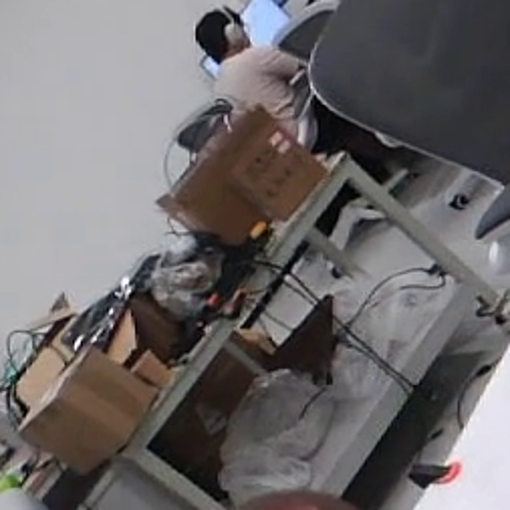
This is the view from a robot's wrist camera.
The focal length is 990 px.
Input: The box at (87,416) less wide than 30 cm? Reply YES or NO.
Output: YES.
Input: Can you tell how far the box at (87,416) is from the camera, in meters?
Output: 2.125 m.
